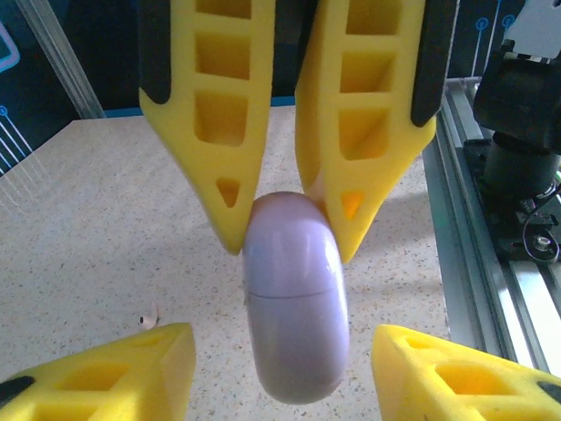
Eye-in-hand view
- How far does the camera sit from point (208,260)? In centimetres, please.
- 38.5 centimetres
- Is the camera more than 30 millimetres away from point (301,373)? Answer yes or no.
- Yes
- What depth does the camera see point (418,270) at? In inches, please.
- 13.1 inches
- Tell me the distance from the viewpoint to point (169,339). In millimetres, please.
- 76 millimetres
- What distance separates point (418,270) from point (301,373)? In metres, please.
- 0.295 metres
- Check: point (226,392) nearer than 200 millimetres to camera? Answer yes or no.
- No
